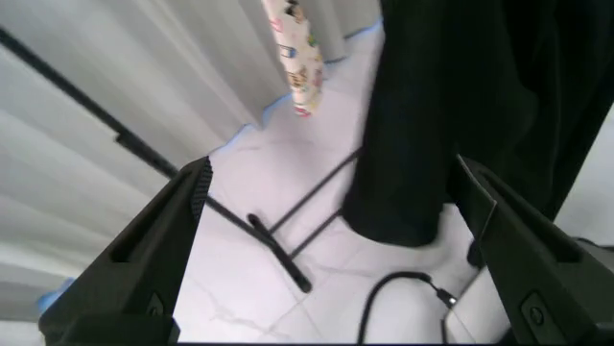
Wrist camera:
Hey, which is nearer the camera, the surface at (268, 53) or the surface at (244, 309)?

surface at (244, 309)

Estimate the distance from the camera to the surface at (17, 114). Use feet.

3.2

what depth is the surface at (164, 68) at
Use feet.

4.0

